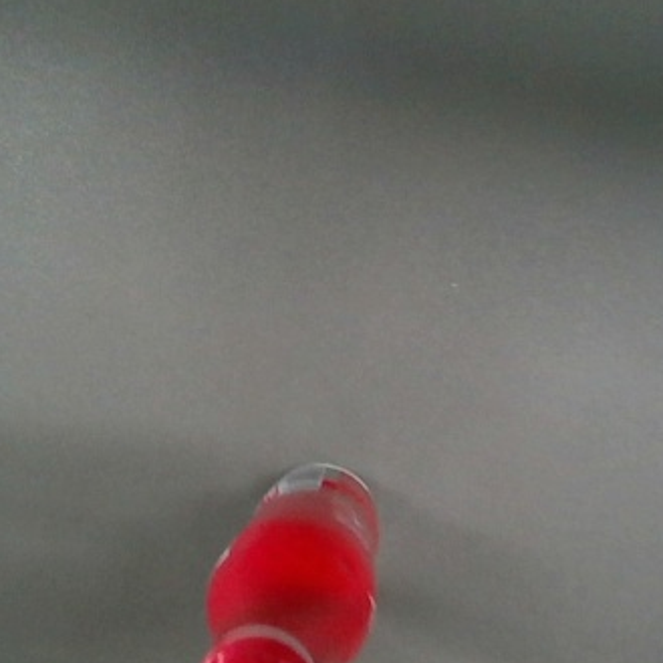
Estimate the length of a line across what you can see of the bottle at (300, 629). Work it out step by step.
Physical span ≈ 4.2 cm
Edge pixels: (211, 585), (353, 656)
Apparent span = √((353 − 211)² + (656 − 585)²) = 159 px
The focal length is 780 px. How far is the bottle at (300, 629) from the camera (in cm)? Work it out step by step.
Depth = focal length × physical span ÷ apparent span = 780 × 4.2 ÷ 159 = 20.6 cm
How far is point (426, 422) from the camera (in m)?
0.313
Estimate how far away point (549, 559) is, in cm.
31.9
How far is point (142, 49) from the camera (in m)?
0.295
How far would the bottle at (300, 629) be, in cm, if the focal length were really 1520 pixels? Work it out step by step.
Depth = focal length × physical span ÷ apparent span = 1520 × 4.2 ÷ 159 = 40.2 cm
